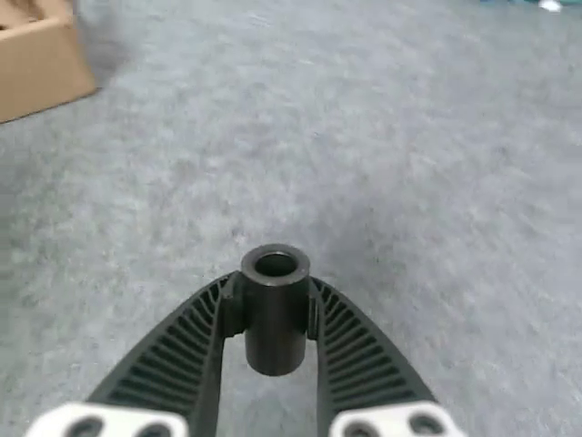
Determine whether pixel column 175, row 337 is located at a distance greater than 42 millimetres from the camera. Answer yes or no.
Yes.
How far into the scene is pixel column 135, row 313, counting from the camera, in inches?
10.2 inches.
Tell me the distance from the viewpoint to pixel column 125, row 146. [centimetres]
31.4 centimetres.
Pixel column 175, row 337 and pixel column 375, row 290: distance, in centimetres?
19.8 centimetres.
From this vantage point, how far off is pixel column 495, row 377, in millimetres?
261 millimetres.
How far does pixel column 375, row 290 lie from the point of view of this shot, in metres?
0.279 metres.
